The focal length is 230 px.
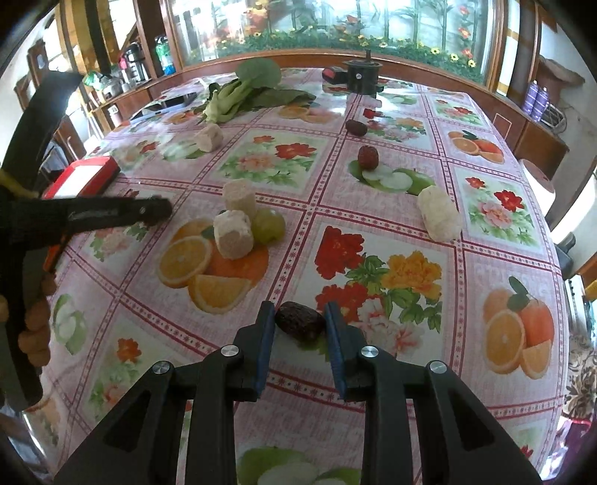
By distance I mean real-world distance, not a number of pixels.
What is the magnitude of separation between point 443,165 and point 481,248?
4.29 inches

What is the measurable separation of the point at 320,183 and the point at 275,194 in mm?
40

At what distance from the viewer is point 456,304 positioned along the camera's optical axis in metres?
0.123

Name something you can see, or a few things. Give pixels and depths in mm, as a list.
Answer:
- green grape (268,225): 148 mm
- cloth (438,218): 139 mm

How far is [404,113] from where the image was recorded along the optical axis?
0.912ft

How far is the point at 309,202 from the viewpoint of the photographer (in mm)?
182

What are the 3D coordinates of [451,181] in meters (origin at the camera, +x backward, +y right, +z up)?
(-0.188, 0.157, 0.069)

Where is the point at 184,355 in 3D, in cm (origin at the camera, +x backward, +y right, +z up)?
(-12.0, -7.0, -6.7)

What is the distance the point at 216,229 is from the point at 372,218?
11.4 centimetres

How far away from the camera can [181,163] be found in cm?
23.5

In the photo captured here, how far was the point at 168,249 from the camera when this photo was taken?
0.167 meters

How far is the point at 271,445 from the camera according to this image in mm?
89

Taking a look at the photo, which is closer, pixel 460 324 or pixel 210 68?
pixel 460 324

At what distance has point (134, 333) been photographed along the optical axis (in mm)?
127

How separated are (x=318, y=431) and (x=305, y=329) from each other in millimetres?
59

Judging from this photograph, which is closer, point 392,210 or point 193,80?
point 392,210

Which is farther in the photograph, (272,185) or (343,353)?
(272,185)

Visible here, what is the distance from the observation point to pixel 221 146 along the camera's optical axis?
244 mm
